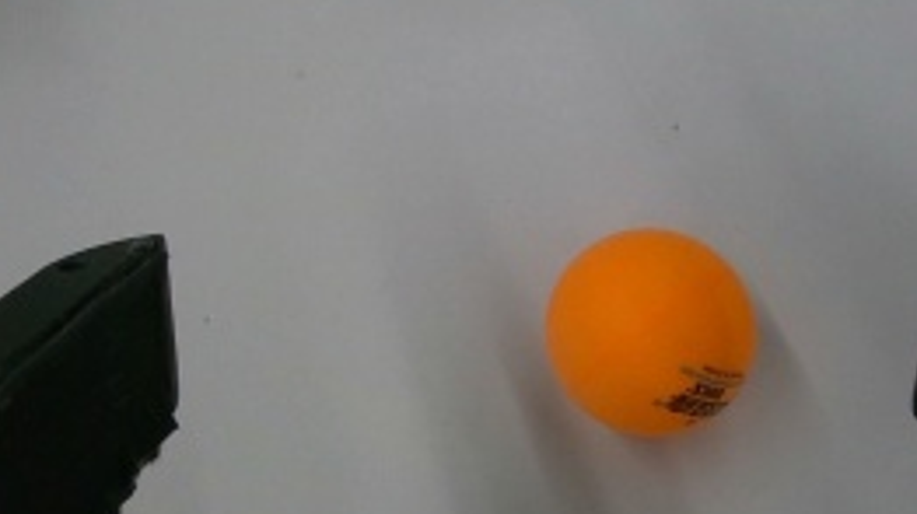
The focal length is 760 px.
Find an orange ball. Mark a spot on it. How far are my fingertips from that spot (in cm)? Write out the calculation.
Where the fingertips would meet: pixel (527, 247), depth ≈ 11.2 cm
Orange ball: pixel (652, 326), depth ≈ 13.6 cm
Forward = object depth - fingertip depth = 13.6 - 11.2 = 2.4 cm
Right of the fingertips ≈ 2.4 cm
Down from the fingertips ≈ 1.6 cm
Straight-line distance = √(forward² + right² + down²) = √(2.4² + 2.4² + 1.6²) = 3.8 cm
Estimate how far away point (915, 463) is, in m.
0.15
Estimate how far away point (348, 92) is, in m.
0.22
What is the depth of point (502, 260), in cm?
18.6
